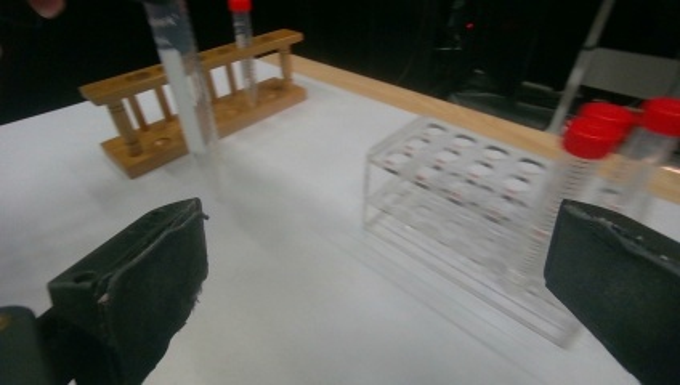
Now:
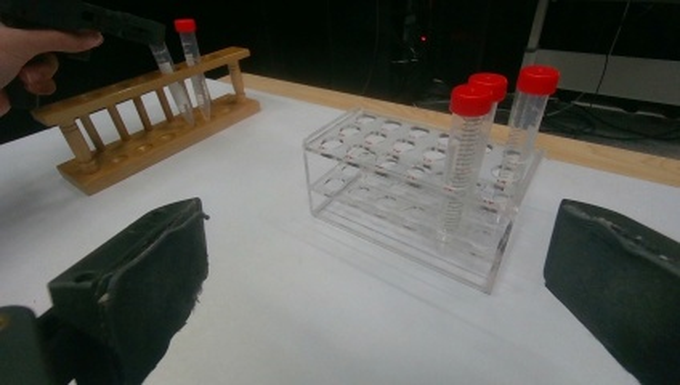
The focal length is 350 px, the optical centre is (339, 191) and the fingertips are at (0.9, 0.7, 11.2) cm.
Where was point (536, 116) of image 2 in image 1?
[650, 156]
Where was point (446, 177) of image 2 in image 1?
[531, 214]
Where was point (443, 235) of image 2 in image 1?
[517, 276]
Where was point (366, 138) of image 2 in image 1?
[437, 155]
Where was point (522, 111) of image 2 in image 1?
[635, 149]
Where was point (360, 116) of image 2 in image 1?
[428, 126]
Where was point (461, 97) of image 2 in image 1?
[579, 134]
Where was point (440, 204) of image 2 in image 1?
[515, 238]
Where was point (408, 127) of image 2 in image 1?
[483, 145]
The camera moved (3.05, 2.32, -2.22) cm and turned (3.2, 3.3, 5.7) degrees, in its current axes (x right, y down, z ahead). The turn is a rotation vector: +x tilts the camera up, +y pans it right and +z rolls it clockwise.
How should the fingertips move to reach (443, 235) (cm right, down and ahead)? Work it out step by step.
Same point in image 1: (517, 276)
Lens distortion: small
With the camera's turn undone = (517, 276) rotated by (-3.2, -3.3, -5.7) degrees = (503, 277)
Disparity in x = 503 - 443 = 60 px
Pixels from centre = 503 - 339 = 164 px
Depth = (focal length × move right - pixels from centre × move ahead) / disparity = (350 × 3.05 - 164 × (-2.22)) / 60 = (1067.5 - (-364.08)) / 60 = 1431.58 / 60 = 23.9 cm
Right of the camera = (x - centre x) × depth / focal length = (443 - 339) × 23.9 / 350 = 7.1 cm
Down from the camera = (y - centre y) × depth / focal length = (235 - 191) × 23.9 / 350 = 3.0 cm
From the fingertips = (right, down, depth) - fingertips = (7.1, 3.0, 23.9) - (0.9, 0.7, 11.2) = (6.2, 2.3, 12.7) cm
Between the fingers? no
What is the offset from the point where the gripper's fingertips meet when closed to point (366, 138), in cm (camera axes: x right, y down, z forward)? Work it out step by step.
Same point in image 1: (437, 155)
Lens distortion: small
With the camera's turn undone = (437, 155) rotated by (-3.2, -3.3, -5.7) degrees = (412, 167)
Disparity in x = 412 - 366 = 46 px
Pixels from centre = 412 - 339 = 73 px
Depth = (focal length × move right - pixels from centre × move ahead) / disparity = (350 × 3.05 - 73 × (-2.22)) / 46 = (1067.5 - (-162.06)) / 46 = 1229.56 / 46 = 26.7 cm
Right of the camera = (x - centre x) × depth / focal length = (366 - 339) × 26.7 / 350 = 2.1 cm
Down from the camera = (y - centre y) × depth / focal length = (138 - 191) × 26.7 / 350 = -4.0 cm
From the fingertips = (right, down, depth) - fingertips = (2.1, -4.0, 26.7) - (0.9, 0.7, 11.2) = (1.2, -4.7, 15.5) cm
Between the fingers? no
